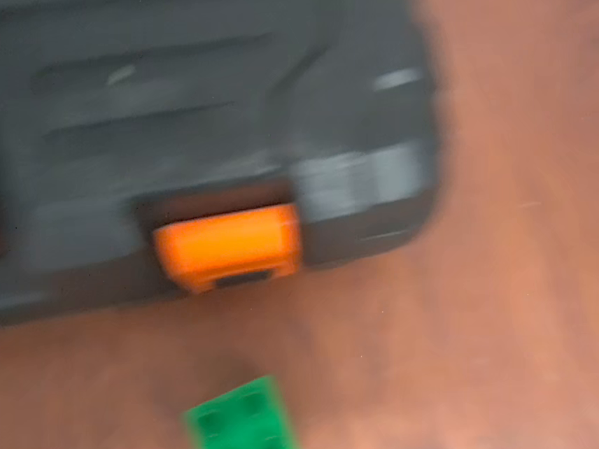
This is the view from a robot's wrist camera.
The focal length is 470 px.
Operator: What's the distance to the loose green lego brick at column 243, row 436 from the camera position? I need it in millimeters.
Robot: The camera is 166 millimeters from the loose green lego brick at column 243, row 436.
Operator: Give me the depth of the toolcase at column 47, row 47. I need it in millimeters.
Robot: It's roughly 141 millimeters from the lens.
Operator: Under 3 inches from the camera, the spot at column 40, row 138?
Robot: no
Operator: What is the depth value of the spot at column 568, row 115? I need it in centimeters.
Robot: Depth: 22.0 centimeters.
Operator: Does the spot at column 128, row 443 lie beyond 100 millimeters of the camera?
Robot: yes
